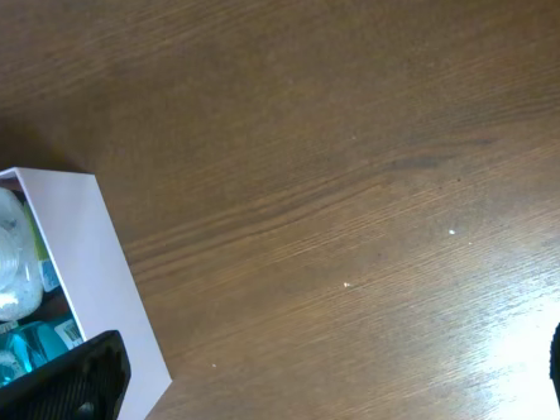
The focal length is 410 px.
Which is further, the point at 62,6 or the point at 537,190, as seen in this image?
the point at 62,6

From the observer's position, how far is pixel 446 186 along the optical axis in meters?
0.341

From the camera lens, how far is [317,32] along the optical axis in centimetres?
34.5

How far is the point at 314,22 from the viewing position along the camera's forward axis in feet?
1.133

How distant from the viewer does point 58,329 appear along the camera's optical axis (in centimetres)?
27.2

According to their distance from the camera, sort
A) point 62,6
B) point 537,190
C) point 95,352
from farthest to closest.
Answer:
point 62,6 > point 537,190 > point 95,352

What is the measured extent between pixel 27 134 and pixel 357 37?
29.1 centimetres

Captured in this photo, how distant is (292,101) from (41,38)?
0.715 feet

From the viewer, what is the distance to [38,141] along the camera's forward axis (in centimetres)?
36.7

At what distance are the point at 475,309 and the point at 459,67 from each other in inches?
8.30

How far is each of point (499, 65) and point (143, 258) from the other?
1.146ft

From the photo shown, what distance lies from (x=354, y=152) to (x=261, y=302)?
0.499 ft

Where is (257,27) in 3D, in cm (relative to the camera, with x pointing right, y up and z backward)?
(-1.8, 15.5, -34.9)

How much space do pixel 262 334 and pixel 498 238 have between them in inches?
8.74

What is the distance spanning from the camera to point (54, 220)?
0.289m

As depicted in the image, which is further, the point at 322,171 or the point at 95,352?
the point at 322,171

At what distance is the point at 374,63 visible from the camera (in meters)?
0.342

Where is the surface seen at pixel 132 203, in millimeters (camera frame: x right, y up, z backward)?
(-124, 6, -363)

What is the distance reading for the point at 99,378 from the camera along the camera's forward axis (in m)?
0.090

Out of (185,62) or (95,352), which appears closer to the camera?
(95,352)

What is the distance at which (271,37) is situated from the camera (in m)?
0.349

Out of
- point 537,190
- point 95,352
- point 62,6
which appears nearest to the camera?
point 95,352

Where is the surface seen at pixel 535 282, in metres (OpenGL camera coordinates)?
(0.225, -0.064, -0.339)
